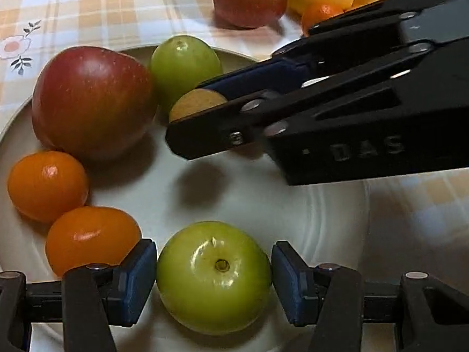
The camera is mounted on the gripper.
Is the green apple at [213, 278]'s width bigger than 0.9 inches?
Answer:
yes
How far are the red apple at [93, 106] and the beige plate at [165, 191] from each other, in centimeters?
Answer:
It's about 6.1 centimeters.
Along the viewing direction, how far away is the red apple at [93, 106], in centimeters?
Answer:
Depth: 18.2 centimeters.
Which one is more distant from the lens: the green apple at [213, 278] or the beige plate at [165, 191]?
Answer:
I'd go with the beige plate.
